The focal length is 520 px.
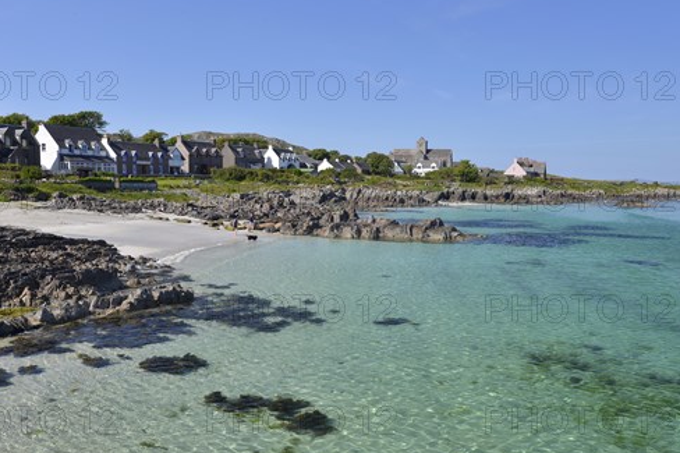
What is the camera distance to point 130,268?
26.4 metres

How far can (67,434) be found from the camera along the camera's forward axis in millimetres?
10908

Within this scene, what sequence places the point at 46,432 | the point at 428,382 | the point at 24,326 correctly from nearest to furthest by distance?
the point at 46,432, the point at 428,382, the point at 24,326

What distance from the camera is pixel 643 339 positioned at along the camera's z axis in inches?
761

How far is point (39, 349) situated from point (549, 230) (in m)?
55.9

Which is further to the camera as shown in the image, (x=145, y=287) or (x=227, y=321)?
(x=145, y=287)

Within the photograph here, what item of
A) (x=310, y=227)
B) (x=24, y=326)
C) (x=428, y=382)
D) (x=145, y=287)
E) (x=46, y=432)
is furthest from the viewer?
(x=310, y=227)

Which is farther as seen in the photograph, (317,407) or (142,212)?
(142,212)

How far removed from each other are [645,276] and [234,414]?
30.2 m

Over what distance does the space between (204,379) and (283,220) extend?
3969 cm

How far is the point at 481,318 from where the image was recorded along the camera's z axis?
21.3 meters

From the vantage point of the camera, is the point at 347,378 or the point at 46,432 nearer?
the point at 46,432

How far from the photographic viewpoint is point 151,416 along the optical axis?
11940mm

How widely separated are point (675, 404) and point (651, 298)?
14869 millimetres

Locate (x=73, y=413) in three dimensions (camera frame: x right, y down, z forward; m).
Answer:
(-6.10, 4.27, 11.83)

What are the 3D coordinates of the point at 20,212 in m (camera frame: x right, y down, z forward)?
(-29.18, -1.25, 47.63)

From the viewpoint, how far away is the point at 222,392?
13465 mm

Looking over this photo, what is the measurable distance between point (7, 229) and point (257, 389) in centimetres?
2791

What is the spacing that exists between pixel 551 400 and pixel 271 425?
7.37 metres

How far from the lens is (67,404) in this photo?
12.2 meters

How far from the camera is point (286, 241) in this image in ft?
143

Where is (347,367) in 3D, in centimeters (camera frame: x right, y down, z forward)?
(23, 422, 1550)

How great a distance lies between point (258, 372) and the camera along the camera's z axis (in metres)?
14.8
